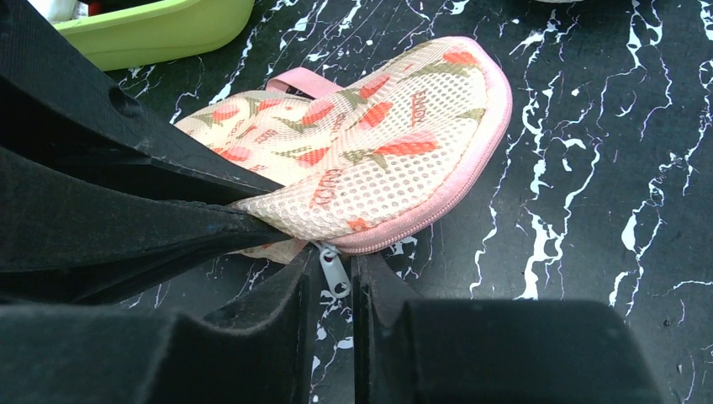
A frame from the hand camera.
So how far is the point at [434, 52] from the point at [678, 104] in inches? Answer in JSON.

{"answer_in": 9.3}

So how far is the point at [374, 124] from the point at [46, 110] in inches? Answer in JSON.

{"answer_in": 4.6}

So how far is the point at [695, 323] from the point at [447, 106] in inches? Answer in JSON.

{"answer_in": 9.0}

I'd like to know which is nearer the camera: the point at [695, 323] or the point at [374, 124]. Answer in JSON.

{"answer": "point at [374, 124]"}

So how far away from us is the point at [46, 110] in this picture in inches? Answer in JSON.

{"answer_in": 2.9}

